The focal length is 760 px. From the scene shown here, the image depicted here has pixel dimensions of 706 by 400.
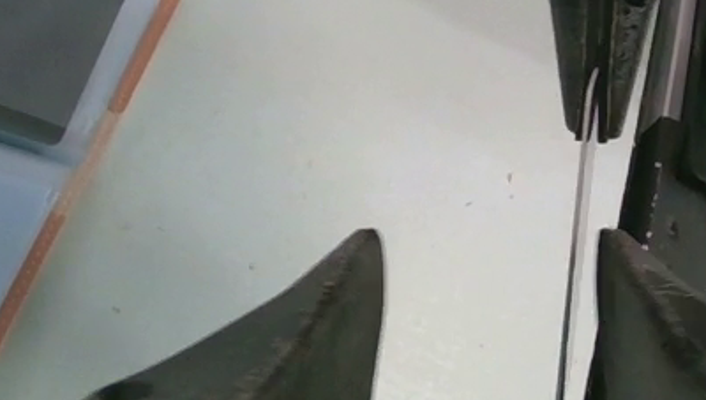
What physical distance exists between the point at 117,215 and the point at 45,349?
45mm

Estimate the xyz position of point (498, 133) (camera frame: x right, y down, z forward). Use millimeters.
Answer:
(63, -29, 323)

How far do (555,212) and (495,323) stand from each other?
0.061 metres

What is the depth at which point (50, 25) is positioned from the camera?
25.1cm

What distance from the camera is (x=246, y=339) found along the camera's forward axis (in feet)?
0.314

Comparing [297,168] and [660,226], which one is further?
[660,226]

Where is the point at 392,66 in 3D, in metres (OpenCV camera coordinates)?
(0.017, -0.056, 0.319)

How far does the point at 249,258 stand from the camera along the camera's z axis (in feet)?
0.875

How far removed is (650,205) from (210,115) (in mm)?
195

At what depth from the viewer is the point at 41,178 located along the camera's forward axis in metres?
0.245

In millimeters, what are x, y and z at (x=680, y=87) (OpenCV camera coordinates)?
(171, -59, 371)

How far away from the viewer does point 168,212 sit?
265mm

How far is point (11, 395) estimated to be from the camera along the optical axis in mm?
230

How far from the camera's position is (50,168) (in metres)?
0.248

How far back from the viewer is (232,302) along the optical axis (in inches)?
10.20

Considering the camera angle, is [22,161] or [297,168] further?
[297,168]

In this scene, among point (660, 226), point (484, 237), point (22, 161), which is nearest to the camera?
point (22, 161)

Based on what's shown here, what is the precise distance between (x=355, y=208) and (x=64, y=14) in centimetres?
11.4

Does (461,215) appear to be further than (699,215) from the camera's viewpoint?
No

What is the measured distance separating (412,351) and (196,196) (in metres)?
0.091

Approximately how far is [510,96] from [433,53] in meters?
0.040

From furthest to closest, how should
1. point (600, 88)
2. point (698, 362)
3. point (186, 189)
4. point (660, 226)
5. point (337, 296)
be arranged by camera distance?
point (660, 226) > point (186, 189) > point (600, 88) > point (337, 296) > point (698, 362)

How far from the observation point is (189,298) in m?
0.256
